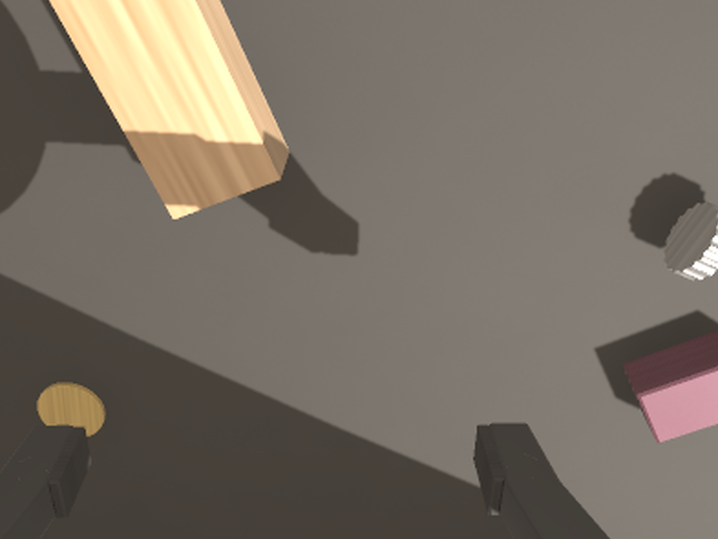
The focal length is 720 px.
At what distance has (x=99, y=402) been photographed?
226 millimetres

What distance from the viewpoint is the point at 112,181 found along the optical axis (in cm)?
19.1

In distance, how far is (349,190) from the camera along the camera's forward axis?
19.1 centimetres

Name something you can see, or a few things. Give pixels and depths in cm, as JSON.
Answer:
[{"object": "bolt", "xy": [715, 247], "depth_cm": 17.5}, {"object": "coin", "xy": [72, 406], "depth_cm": 22.6}, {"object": "block", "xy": [165, 63], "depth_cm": 15.6}]

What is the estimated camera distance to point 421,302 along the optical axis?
0.677 ft

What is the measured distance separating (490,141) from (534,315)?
0.054 meters

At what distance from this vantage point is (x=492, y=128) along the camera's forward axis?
0.182m

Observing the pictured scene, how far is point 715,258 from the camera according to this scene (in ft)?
0.579

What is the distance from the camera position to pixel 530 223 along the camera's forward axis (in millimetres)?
194

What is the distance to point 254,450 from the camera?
235mm

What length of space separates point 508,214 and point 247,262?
73 mm

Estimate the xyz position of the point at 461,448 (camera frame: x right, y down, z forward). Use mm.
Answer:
(33, 58, 232)

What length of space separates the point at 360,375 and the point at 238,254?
0.054 metres

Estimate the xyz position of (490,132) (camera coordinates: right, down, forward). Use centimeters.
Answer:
(3.3, -3.4, 18.2)
